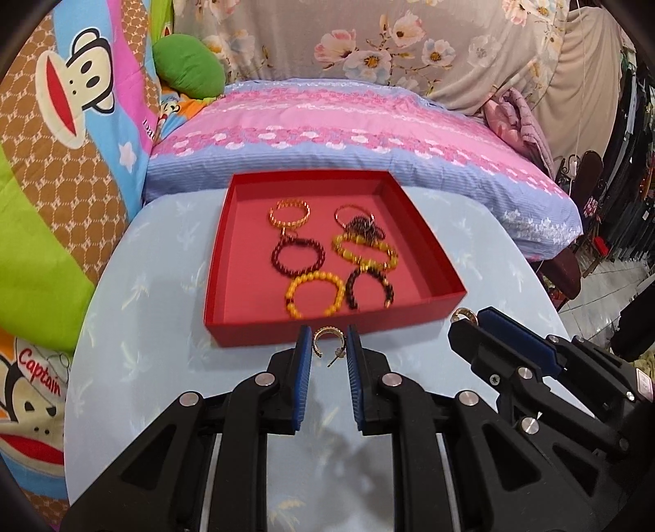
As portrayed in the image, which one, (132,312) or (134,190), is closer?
(132,312)

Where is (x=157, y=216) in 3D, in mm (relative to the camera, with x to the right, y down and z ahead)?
(-274, -80, 334)

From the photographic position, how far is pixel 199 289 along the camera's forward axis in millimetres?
256

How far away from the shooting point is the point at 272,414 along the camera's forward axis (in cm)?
6.7

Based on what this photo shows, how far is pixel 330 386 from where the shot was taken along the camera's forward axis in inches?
8.00

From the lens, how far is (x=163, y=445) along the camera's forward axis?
0.047 metres

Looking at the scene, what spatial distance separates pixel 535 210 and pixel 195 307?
2.460 feet

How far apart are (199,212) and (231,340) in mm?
232

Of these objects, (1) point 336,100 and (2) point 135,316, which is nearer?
(2) point 135,316

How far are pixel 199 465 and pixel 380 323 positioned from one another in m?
0.195

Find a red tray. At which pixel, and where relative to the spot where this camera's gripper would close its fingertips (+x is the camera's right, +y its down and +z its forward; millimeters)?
(418, 240), offset (115, -67, 173)

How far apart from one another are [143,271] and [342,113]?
633mm

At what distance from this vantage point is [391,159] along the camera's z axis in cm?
44.1

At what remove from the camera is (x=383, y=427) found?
0.065 meters

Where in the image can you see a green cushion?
[188, 66]

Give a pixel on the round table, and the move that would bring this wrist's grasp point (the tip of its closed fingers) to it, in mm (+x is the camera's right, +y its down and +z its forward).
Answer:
[134,328], offset (-211, 34, 80)

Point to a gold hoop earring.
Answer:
[328,339]

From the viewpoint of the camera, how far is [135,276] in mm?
255

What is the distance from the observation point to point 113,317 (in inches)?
8.37

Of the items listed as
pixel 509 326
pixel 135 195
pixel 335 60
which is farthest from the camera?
pixel 335 60

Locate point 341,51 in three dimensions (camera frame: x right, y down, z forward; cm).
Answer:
(5.9, -93.2, 79.8)
